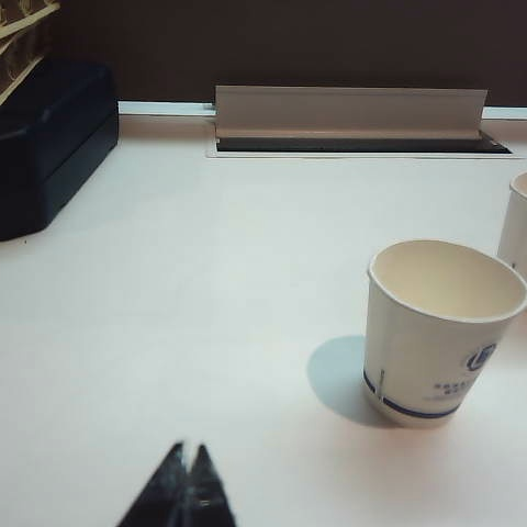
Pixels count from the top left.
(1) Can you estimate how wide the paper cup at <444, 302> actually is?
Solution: 6.4 centimetres
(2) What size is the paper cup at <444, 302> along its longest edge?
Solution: 10.0 centimetres
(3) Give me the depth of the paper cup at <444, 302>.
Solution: 28.6 centimetres
